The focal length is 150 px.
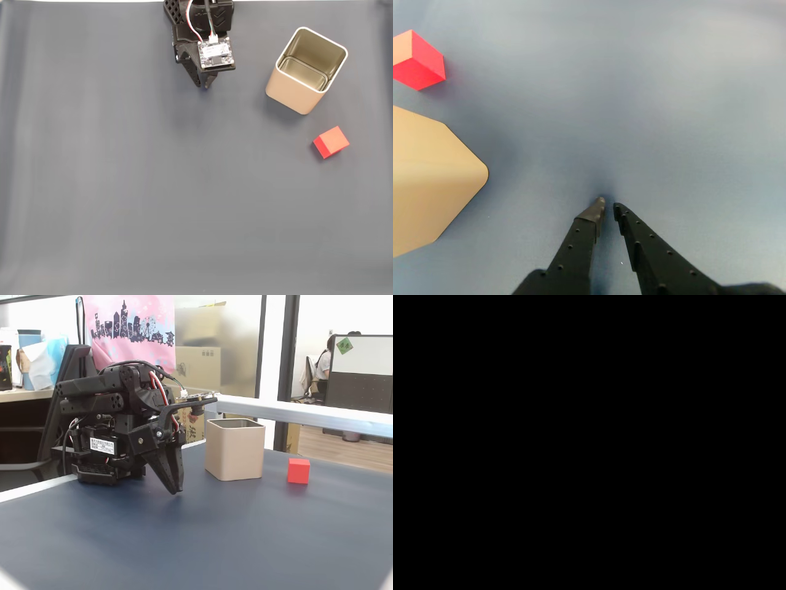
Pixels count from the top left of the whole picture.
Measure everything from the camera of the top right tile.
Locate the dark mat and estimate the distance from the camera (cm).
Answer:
(651,104), 13.5 cm

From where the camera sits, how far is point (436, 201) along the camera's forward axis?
0.10m

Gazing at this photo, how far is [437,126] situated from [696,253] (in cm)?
24.5

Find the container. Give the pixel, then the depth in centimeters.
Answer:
(430,179), 8.9 centimeters

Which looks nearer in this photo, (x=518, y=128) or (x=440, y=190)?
(x=440, y=190)

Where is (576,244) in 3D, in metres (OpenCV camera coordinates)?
(-0.005, 0.050, 0.077)

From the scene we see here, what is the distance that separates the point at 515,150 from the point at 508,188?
0.04 meters

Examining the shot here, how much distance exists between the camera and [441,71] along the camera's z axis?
0.15 m

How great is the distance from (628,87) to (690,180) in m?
0.10

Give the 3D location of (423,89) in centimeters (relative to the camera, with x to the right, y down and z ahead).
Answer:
(-16.9, -6.0, 15.5)

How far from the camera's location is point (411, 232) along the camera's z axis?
102 millimetres

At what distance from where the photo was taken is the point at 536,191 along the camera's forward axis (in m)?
0.13

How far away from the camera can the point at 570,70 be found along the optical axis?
14.5 centimetres

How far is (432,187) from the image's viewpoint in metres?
0.09

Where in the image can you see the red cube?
(417, 62)

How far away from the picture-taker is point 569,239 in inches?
3.21

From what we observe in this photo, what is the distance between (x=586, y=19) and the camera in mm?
150

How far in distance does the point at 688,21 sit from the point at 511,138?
0.20 metres
